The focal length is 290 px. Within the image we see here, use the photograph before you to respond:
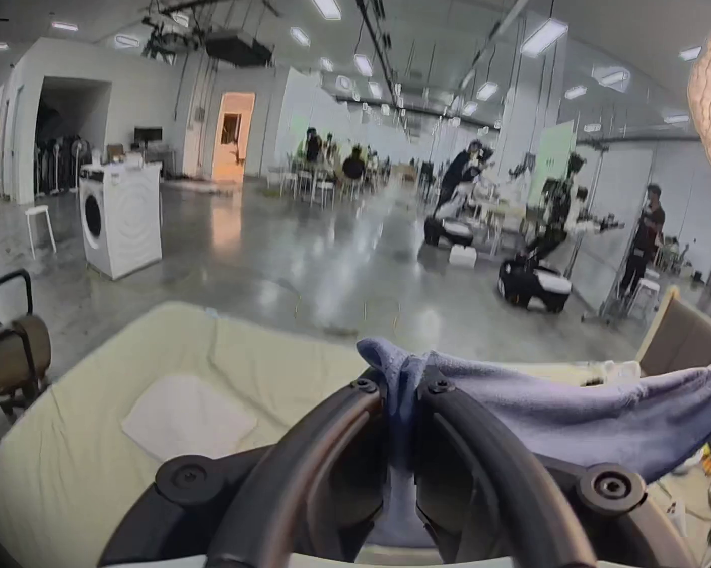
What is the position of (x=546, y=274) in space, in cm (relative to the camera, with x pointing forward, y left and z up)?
(224.0, -175.0, 4.4)

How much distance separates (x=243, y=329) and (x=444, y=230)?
10.655ft

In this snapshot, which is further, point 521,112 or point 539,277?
point 521,112

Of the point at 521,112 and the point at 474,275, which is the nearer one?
the point at 474,275

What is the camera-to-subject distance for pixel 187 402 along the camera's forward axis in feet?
1.87

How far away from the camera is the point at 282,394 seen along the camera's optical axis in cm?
70.3

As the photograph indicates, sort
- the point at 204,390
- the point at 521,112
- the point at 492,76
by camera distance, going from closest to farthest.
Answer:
the point at 204,390 → the point at 521,112 → the point at 492,76

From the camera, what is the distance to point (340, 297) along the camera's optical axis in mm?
2234

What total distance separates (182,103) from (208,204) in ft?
11.53

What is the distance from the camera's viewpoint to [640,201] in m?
1.57

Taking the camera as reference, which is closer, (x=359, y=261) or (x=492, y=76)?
(x=359, y=261)

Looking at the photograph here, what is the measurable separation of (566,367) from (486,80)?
7.13 meters

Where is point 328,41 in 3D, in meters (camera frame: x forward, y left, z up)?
(5.190, 0.951, 5.744)

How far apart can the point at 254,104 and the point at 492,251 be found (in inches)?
246.67

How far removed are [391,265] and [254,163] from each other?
5.19 meters

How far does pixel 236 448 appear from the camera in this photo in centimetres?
53.2

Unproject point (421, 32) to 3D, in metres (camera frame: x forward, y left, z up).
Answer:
(5.170, -1.384, 6.334)

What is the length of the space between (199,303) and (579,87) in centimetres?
843.1

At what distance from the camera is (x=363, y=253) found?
3.21 meters

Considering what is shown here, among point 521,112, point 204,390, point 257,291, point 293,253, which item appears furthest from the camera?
point 521,112

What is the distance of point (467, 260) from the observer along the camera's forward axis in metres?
3.25

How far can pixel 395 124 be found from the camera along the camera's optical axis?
6171 millimetres

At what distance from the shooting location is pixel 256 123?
19.580 ft
